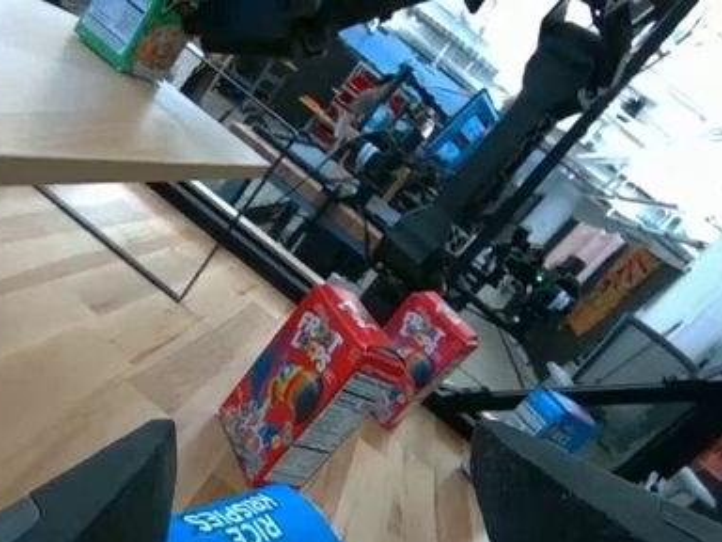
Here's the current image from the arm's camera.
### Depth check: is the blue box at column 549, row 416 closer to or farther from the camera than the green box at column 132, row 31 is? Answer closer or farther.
farther

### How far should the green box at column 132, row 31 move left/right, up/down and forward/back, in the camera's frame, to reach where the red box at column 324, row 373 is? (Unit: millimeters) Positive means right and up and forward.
124, -223, -23

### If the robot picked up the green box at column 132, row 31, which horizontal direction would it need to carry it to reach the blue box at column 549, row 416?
right

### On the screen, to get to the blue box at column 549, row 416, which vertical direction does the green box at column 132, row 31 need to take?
down

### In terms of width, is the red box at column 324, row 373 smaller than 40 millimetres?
no

